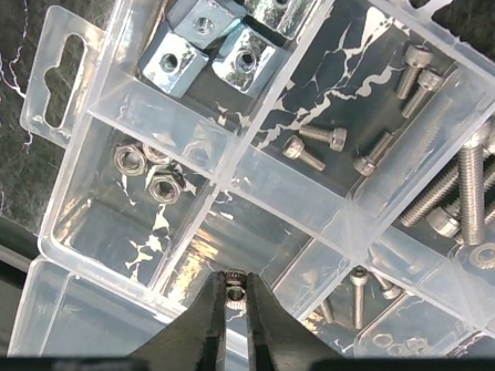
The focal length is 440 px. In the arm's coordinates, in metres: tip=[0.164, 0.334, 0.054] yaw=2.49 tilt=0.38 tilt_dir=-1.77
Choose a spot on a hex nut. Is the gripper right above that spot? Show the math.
Hex nut: pixel (130, 161)
Spot straight below the gripper: (236, 283)
Error right in the image ≈ -0.052 m
Error up in the image ≈ 0.026 m
Image right, in the arm's axes = (cos(yaw), sin(yaw)) = (cos(2.49), sin(2.49)) = (-0.795, 0.606)
Image up, in the arm's axes = (-sin(yaw), cos(yaw)) = (-0.606, -0.795)
Move = error right × image right + error up × image up = -0.052 × (-0.795, 0.606) + 0.026 × (-0.606, -0.795) = (0.026, -0.052) m
Target = tip + move = (0.164, 0.334) + (0.026, -0.052) = (0.190, 0.282) m
Length of the move = √(0.026² + (-0.052)²) = 0.058 m
Lined up (within 0.02 m)? 0.058 ≥ 0.02, so no
